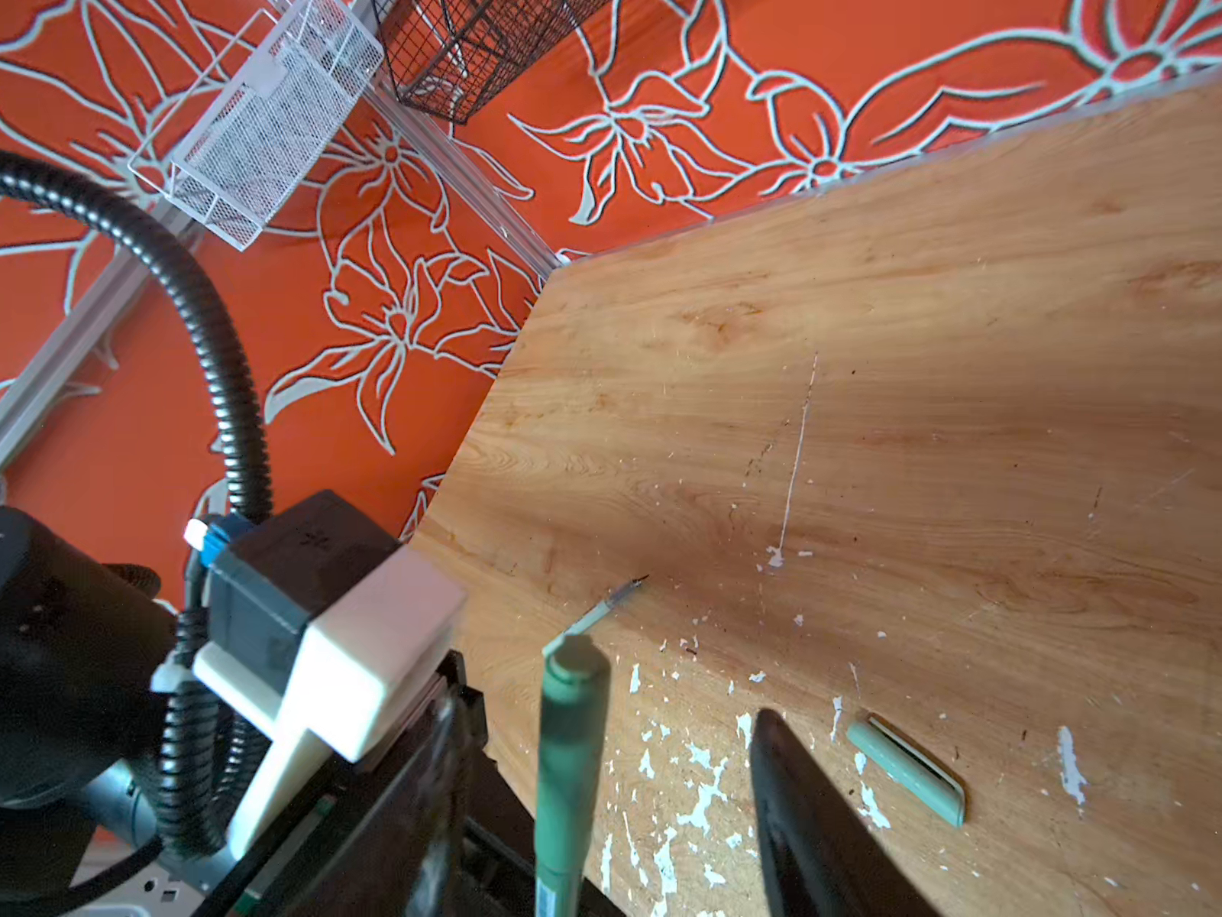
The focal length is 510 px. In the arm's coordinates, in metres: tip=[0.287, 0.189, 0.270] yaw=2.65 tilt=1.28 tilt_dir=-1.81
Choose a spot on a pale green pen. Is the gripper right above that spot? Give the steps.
Pale green pen: at (602, 613)
Where the gripper would land: (949, 848)
Offset right in the picture ≈ -0.207 m
Offset up in the picture ≈ 0.166 m
Picture right, in the arm's axes = (cos(yaw), sin(yaw)) = (cos(2.65), sin(2.65)) = (-0.882, 0.472)
Picture up, in the arm's axes = (-sin(yaw), cos(yaw)) = (-0.472, -0.882)
Move = offset right × picture right + offset up × picture up = -0.207 × (-0.882, 0.472) + 0.166 × (-0.472, -0.882) = (0.104, -0.244) m
Target = tip + move = (0.287, 0.189) + (0.104, -0.244) = (0.391, -0.055) m
Length of the move = √(0.104² + (-0.244)²) = 0.265 m
Lined up (within 0.02 m)? 0.265 ≥ 0.02, so no
